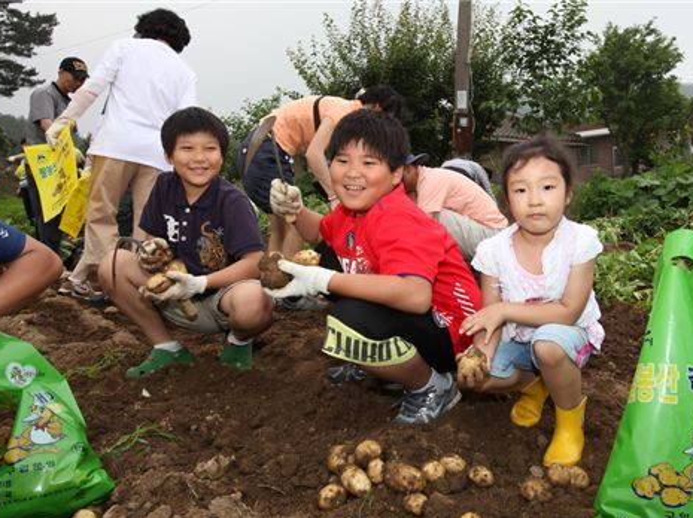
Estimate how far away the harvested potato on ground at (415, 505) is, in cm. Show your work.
Endpoints: (403, 502), (427, 502)
Actual size: about 6.5 cm
Size in pixels = 427 - 403 = 24 px
Focal length: about 710 px
Depth = focal length * actual size / size in pixels = 710 * 6.5 / 24 = 192.3 cm
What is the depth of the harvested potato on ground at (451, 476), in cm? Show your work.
Endpoints: (452, 453), (452, 493)
Actual size: about 11.4 cm
Size in pixels = 493 - 453 = 40 px
Depth = focal length * actual size / size in pixels = 710 * 11.4 / 40 = 202.3 cm
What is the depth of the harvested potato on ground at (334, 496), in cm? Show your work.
Endpoints: (318, 496), (347, 496)
Actual size: about 8.3 cm
Size in pixels = 347 - 318 = 29 px
Depth = focal length * actual size / size in pixels = 710 * 8.3 / 29 = 203.2 cm
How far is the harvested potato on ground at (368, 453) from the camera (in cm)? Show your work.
Endpoints: (353, 452), (382, 452)
Actual size: about 8.5 cm
Size in pixels = 382 - 353 = 29 px
Depth = focal length * actual size / size in pixels = 710 * 8.5 / 29 = 208.1 cm
